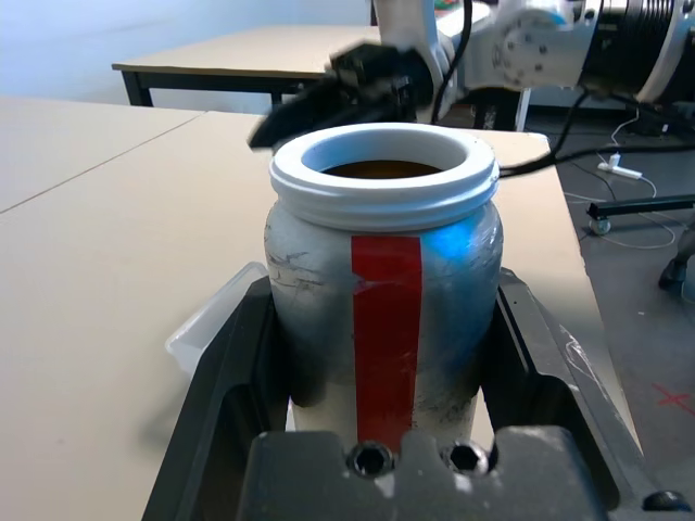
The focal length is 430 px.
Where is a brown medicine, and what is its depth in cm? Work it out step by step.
Position in the image: (382, 168)
Endpoints: (327, 169), (440, 169)
Apparent span = 440 - 327 = 113 px
Physical span ≈ 2.6 cm
Depth = focal length * physical span / apparent span = 430 * 2.6 / 113 = 9.9 cm
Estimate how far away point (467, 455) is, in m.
0.060
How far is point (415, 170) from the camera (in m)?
0.102
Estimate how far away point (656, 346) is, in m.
1.329
